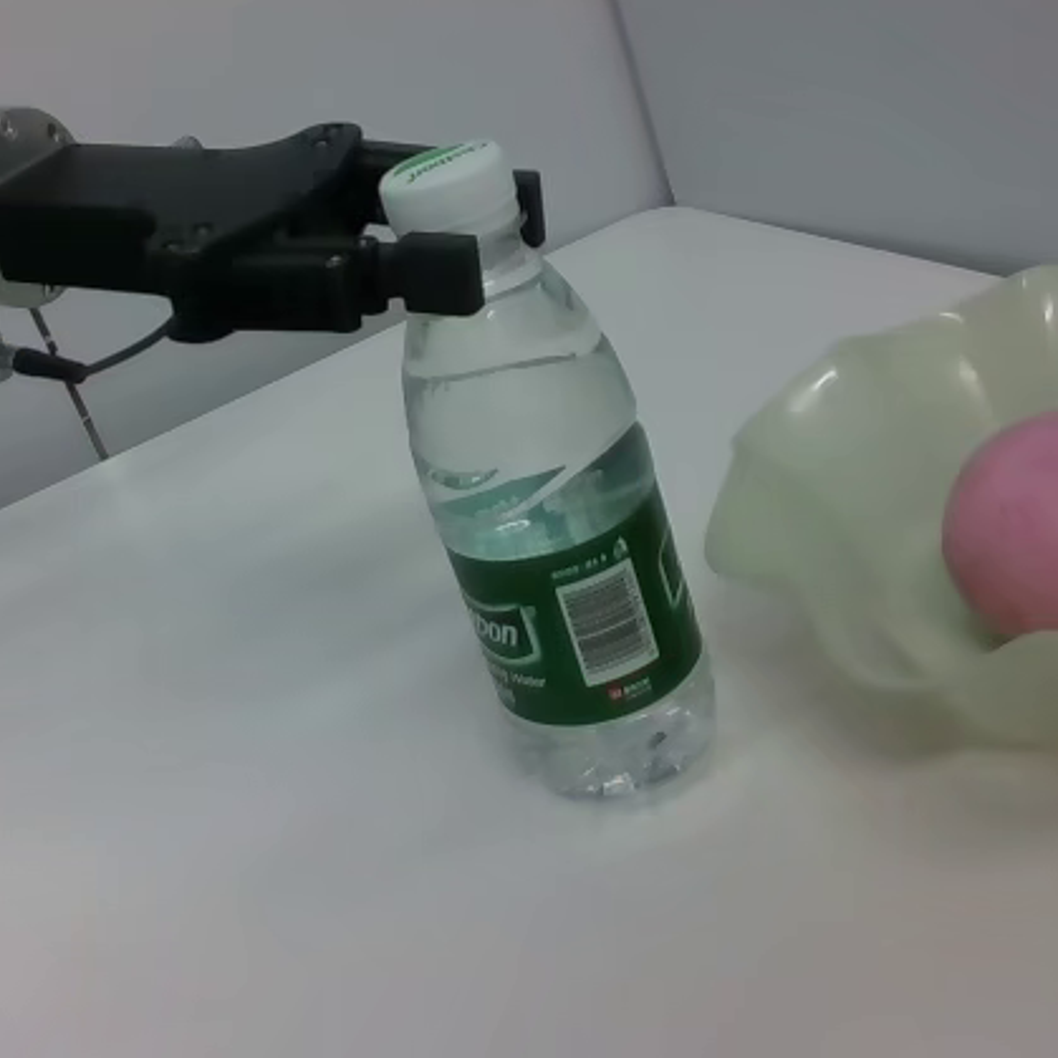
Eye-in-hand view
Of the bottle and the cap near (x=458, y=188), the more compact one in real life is the cap.
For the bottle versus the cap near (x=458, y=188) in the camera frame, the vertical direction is down.
